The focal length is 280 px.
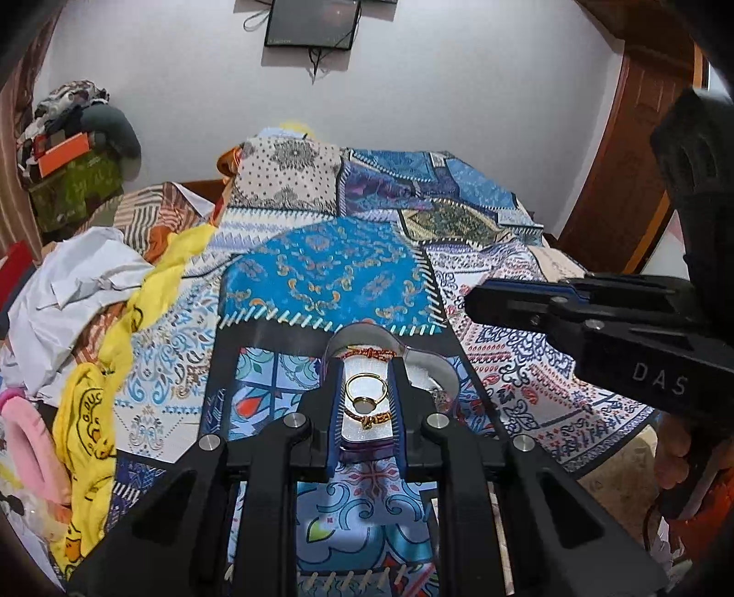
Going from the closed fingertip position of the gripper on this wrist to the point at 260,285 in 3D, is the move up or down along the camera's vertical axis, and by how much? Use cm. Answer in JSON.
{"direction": "up", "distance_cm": 4.4}

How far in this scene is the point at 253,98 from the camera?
40.68 inches

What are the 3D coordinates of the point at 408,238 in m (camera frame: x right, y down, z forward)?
(0.062, -0.089, 0.426)

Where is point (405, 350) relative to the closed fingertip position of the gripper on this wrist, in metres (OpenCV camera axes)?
(0.028, 0.006, 0.079)

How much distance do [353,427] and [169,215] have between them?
0.87m

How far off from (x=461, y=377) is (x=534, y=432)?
8.5cm

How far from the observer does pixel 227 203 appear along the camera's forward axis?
497 millimetres

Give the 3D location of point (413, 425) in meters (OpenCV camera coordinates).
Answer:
(0.014, 0.039, 0.079)

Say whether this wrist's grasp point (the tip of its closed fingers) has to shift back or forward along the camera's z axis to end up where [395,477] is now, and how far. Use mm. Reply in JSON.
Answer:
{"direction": "forward", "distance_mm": 25}

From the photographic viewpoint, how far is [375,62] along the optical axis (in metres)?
1.02

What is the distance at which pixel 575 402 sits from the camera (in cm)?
17.4

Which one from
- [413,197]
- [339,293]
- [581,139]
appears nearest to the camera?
[339,293]

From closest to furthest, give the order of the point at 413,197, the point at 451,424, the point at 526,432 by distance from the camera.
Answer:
1. the point at 451,424
2. the point at 526,432
3. the point at 413,197

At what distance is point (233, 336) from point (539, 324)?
0.706ft

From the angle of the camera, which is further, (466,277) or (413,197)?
(413,197)

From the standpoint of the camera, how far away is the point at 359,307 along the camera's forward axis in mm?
273

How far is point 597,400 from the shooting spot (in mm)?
172

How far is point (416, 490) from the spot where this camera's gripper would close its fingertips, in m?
0.10

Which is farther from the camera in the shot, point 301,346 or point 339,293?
point 339,293

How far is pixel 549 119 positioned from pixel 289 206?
1841 millimetres

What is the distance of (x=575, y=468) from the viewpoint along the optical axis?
119 millimetres

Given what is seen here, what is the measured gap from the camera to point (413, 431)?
0.249ft

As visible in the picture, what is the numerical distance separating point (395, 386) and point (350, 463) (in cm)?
10.1

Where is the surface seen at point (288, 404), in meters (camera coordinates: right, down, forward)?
(-0.058, 0.078, 0.188)

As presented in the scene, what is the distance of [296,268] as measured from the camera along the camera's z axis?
0.911ft

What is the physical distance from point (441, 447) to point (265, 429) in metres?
0.05

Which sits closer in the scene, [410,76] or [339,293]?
[339,293]
